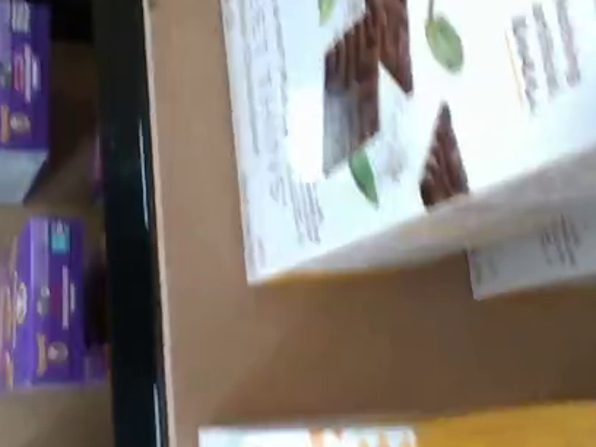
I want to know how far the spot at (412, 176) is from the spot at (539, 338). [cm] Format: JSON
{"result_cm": 17.1}
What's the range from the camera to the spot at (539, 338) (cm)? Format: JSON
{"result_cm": 35.8}
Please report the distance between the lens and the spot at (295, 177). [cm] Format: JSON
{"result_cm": 26.9}
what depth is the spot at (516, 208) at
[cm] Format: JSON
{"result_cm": 21.5}
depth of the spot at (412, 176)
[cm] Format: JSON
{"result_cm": 21.2}
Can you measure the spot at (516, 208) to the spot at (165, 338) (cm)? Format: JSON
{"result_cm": 13.4}
